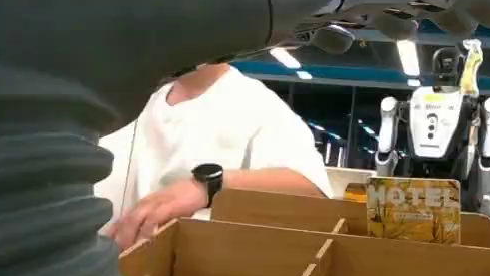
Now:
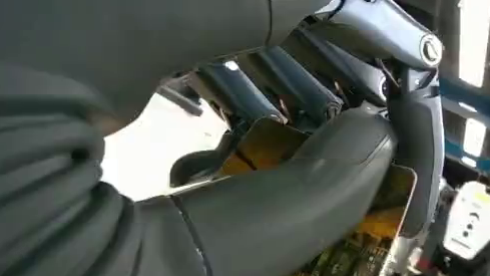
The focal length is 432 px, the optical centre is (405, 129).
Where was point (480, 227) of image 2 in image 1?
[441, 124]
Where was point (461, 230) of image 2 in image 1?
[425, 134]
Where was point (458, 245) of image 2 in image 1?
[428, 148]
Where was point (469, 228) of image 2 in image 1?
[431, 129]
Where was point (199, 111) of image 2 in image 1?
hidden
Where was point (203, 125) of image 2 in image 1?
hidden
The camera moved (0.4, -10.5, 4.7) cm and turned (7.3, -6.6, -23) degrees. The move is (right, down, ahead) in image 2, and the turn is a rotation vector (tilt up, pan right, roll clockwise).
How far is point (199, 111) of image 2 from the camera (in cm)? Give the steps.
Same point in image 1: hidden, so can't triangulate
Depth by eye ≈ 63.8 cm
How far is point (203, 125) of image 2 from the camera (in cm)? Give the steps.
Same point in image 1: hidden, so can't triangulate
Depth by eye ≈ 66.4 cm
